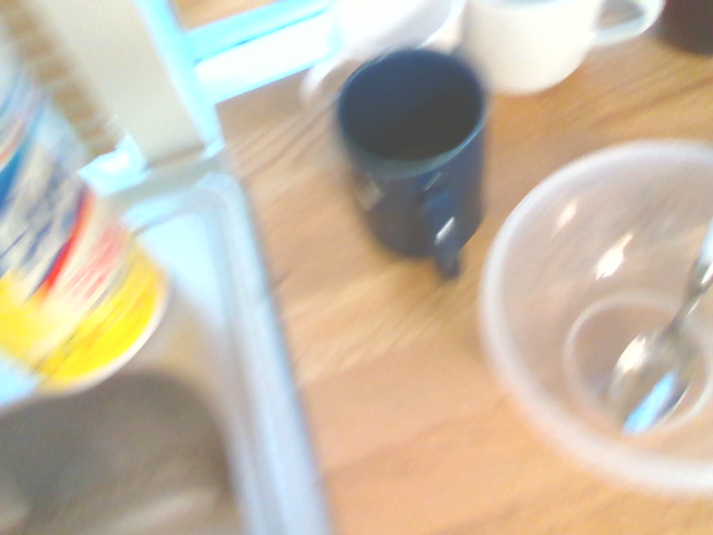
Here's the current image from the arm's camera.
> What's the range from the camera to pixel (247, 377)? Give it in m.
Roughly 0.387 m
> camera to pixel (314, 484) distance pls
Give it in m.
Roughly 0.353 m
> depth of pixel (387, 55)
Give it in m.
Roughly 0.381 m
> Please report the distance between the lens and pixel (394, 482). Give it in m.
Roughly 0.348 m
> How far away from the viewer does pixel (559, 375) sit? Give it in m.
Roughly 0.359 m
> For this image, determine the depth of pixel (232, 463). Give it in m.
Roughly 0.364 m
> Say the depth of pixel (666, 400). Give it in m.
Roughly 0.346 m
